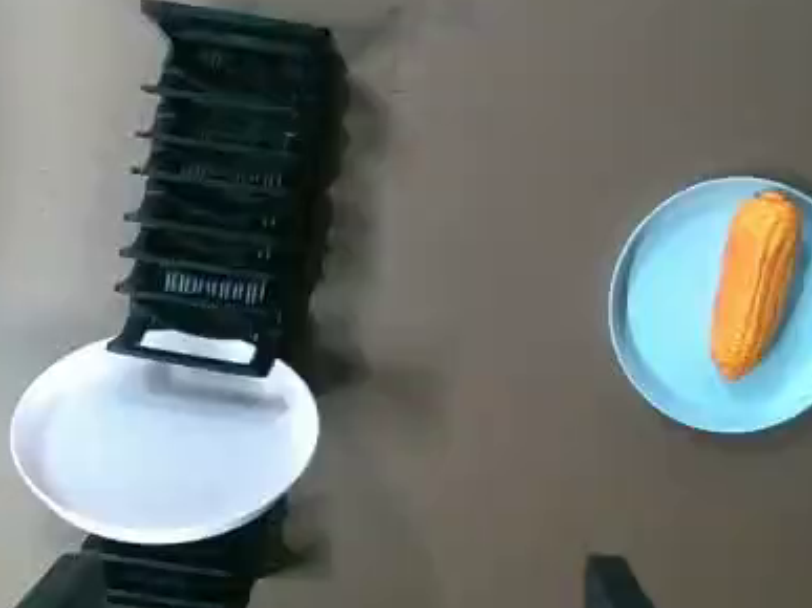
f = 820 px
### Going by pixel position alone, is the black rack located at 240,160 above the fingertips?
yes

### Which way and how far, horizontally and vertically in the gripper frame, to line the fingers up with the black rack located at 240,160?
left: 0.099 m, up: 0.088 m

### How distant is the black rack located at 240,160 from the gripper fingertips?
0.432 m

